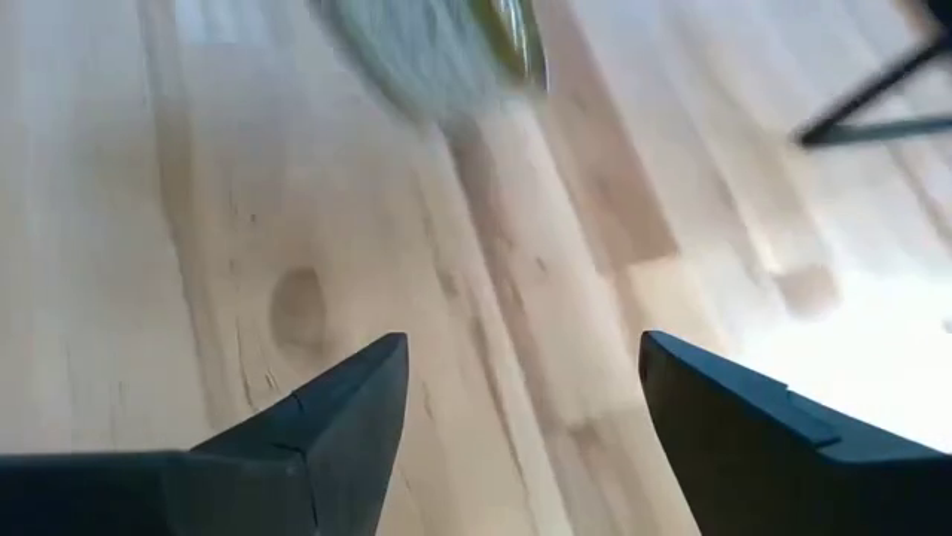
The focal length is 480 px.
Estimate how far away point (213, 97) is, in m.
0.169
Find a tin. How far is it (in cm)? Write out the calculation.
Pixel: (445, 43)
Opposite edges: (351, 60), (545, 60)
Span in the image = 545 - 351 = 194 px
True span ≈ 8.7 cm
Distance from the camera = focal length * true span / span in the image = 480 * 8.7 / 194 = 21.5 cm
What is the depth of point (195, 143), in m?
0.161
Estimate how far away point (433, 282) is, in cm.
16.9
